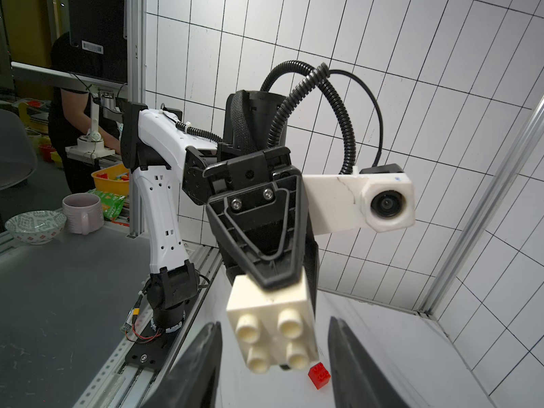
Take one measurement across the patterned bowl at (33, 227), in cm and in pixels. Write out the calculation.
Real size ~ 9.7 cm
Edge pixels: (35, 210), (35, 244)
Apparent size = 244 - 210 = 34 px
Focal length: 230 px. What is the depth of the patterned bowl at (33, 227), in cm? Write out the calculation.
Depth = focal length * real size / apparent size = 230 * 9.7 / 34 = 65.6 cm
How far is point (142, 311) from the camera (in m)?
0.524
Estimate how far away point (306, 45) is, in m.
0.565
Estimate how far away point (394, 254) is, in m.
0.755
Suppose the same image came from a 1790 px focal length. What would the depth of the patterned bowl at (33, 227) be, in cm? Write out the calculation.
Depth = focal length * real size / apparent size = 1790 * 9.7 / 34 = 510.7 cm
